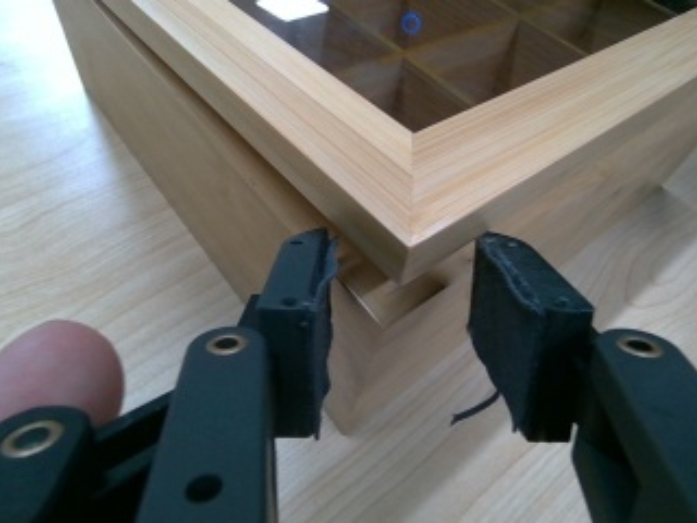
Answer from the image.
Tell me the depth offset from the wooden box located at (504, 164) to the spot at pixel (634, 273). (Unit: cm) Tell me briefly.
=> Approximately 13.0 centimeters.
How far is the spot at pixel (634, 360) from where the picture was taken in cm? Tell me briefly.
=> About 6.3 centimeters from the camera.
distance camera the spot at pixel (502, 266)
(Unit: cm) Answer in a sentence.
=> It's roughly 8.2 centimeters from the lens.
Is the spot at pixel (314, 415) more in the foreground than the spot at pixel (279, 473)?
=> Yes
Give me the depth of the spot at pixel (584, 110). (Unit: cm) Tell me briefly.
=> Around 10.6 centimeters.
